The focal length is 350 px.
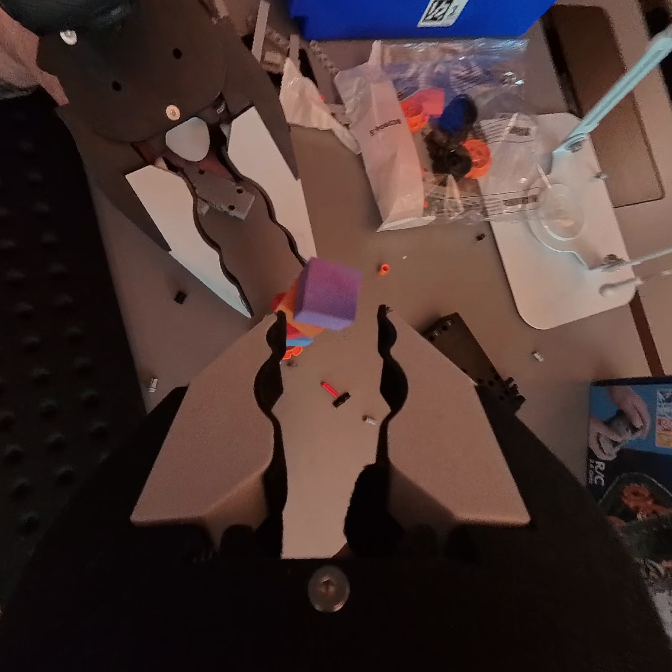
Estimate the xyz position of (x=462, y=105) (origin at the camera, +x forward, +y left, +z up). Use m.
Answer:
(0.343, -0.120, 0.218)

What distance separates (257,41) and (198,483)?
36.5cm

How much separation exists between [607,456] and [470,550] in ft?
1.203

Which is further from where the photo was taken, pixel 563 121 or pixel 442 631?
pixel 563 121

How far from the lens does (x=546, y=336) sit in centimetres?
36.1

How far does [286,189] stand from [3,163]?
0.649 ft

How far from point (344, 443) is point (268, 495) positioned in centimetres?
22.6

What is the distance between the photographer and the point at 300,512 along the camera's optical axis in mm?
270

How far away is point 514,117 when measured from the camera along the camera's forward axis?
0.327 meters

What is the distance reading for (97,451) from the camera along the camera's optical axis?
0.223 m

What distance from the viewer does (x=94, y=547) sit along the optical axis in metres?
0.056

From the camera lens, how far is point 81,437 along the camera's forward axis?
8.73 inches

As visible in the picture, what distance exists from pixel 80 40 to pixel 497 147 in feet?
1.039

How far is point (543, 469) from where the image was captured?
7.1 cm

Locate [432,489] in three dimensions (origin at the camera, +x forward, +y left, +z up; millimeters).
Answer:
(66, -19, -30)

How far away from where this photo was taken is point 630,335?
0.392 m

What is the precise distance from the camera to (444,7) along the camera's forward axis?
33.9cm

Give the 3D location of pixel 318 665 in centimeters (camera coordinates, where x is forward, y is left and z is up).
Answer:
(4.1, 0.2, -4.0)

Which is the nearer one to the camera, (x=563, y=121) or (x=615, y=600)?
(x=615, y=600)

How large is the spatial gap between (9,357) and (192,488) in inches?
9.30
